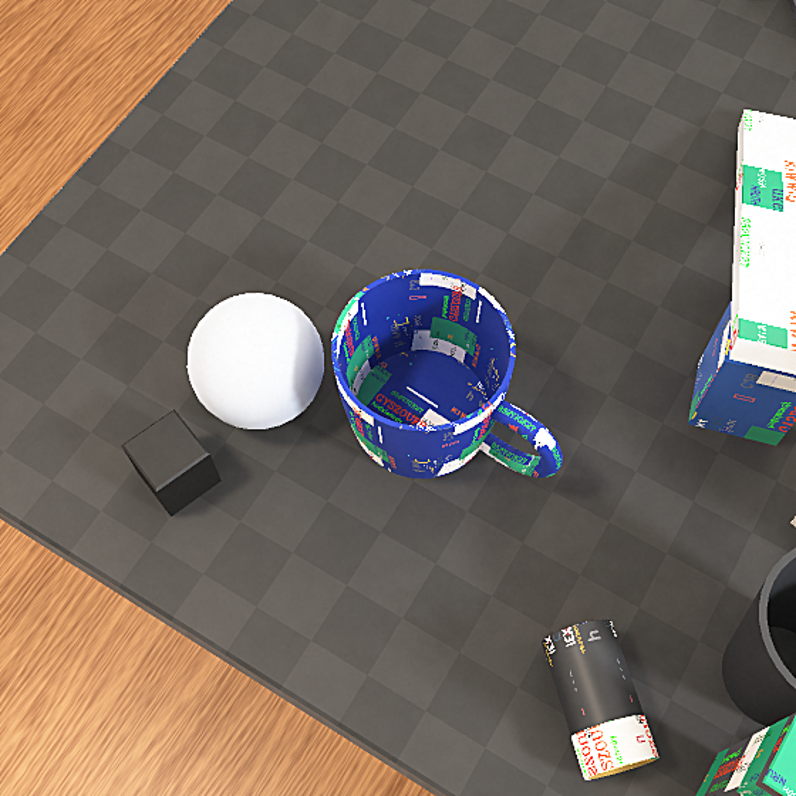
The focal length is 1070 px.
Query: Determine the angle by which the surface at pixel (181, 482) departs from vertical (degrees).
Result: 1
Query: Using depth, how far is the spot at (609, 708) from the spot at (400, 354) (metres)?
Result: 0.20
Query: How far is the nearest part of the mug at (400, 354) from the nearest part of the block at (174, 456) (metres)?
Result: 0.07
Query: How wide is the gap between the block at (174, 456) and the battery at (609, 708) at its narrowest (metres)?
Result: 0.17
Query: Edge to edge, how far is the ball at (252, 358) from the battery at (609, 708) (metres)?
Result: 0.16
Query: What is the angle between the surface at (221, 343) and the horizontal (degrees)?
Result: 24
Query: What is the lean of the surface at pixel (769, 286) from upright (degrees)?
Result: 67
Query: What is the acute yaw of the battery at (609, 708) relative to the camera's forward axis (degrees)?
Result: 13
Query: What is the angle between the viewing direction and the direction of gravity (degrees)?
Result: 26
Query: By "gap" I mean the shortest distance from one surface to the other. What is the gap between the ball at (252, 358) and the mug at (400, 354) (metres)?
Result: 0.01
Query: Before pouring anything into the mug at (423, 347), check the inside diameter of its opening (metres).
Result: 0.08
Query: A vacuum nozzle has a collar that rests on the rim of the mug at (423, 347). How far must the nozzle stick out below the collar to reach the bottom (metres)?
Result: 0.06
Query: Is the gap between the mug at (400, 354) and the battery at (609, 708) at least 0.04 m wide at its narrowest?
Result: yes
